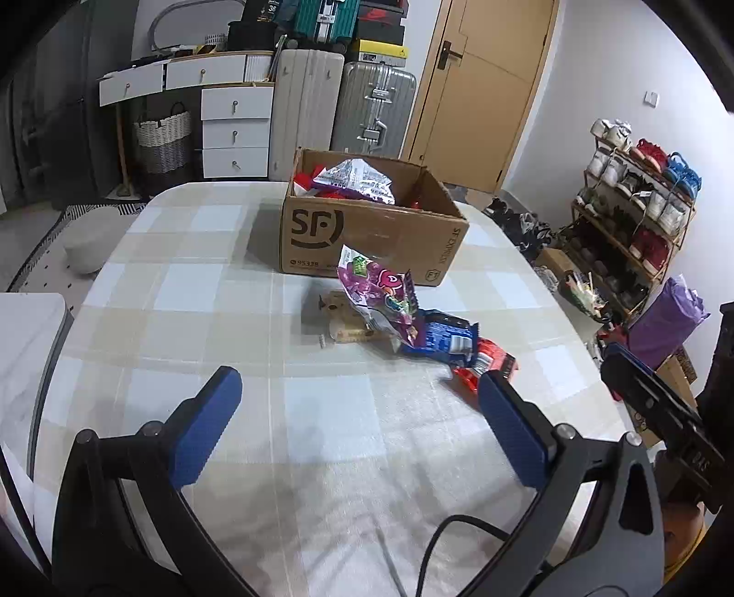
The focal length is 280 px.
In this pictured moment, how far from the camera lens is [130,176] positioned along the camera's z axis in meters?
1.389

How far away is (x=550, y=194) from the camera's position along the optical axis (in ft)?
7.348

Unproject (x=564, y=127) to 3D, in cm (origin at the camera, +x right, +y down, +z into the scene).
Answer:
(204.3, -160.6, 188.3)

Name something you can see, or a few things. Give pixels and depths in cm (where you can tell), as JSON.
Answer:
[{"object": "checked table", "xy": [220, 294], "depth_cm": 34.5}, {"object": "woven basket", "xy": [163, 137], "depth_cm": 118.2}, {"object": "red packet", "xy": [491, 362]}, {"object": "blue packet", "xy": [440, 335], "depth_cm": 30.4}, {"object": "purple snack bag", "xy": [380, 294]}, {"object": "cardboard box", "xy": [367, 239], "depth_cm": 35.4}]

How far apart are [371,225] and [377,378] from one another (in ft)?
0.593

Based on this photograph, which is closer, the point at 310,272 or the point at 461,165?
the point at 310,272

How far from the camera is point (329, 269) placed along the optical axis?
1.281 feet

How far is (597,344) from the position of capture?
45.25 inches

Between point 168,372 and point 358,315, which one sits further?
point 358,315

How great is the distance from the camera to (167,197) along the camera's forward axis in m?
0.490

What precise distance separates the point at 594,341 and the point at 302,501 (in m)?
1.650

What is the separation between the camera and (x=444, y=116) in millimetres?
2100

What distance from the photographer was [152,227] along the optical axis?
41.2 cm

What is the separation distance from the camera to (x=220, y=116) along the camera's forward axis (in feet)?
3.875

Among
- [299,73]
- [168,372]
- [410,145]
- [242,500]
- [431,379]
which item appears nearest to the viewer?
[242,500]

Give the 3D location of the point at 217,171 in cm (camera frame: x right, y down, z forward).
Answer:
(-83.8, -70.3, 142.8)

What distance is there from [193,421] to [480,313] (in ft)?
1.380

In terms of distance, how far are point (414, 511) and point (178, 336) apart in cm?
31.9
